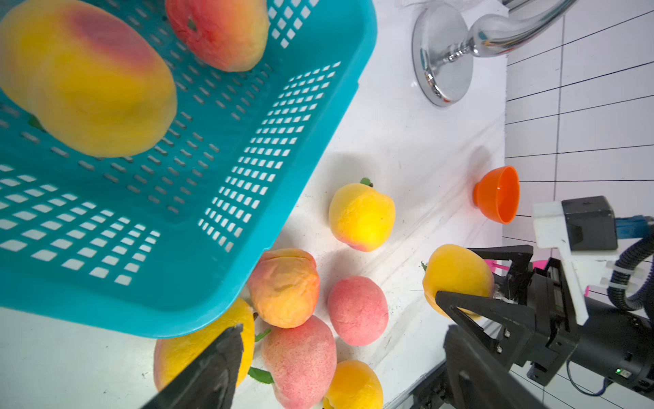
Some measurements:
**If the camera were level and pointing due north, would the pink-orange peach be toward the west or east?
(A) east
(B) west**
(B) west

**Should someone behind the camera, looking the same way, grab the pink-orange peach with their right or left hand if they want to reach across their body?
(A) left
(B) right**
(B) right

